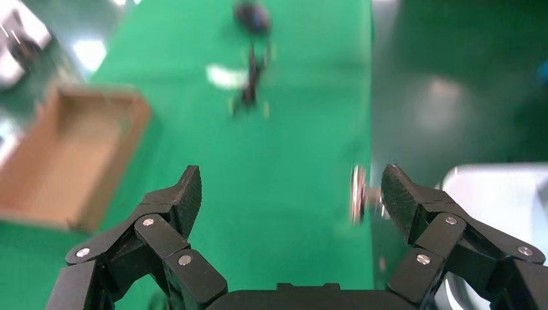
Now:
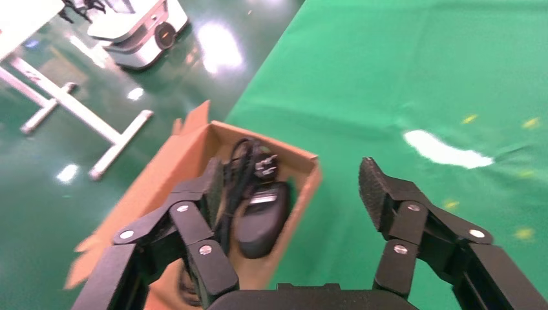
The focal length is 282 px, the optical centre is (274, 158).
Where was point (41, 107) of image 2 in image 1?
out of view
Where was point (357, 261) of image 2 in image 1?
[174, 152]
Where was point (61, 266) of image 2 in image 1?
out of view
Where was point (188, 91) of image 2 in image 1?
hidden
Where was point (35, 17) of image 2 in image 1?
out of view
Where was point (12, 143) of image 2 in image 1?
out of view
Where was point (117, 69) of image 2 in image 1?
out of view
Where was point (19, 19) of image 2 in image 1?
out of view
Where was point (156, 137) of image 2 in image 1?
hidden
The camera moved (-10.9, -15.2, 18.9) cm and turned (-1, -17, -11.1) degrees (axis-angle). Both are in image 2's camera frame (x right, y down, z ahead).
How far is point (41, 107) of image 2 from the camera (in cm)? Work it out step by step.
Same point in image 1: out of view, so can't triangulate
Estimated depth ≈ 203.9 cm
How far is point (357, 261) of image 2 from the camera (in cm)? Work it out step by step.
Same point in image 1: (174, 152)
Lens distortion: small
Without the rotation = (174, 152) rotated by (1, 17, 11.1) degrees = (264, 137)
Disparity in y = 137 - 261 = -124 px
Pixels from centre = 137 - 158 = -21 px
Depth = (focal length × move down - pixels from centre × move ahead) / disparity = (282 × (-15.2) - (-21) × 18.9) / (-124) = (-4286.4 - (-396.9)) / (-124) = -3889.5 / (-124) = 31.4 cm
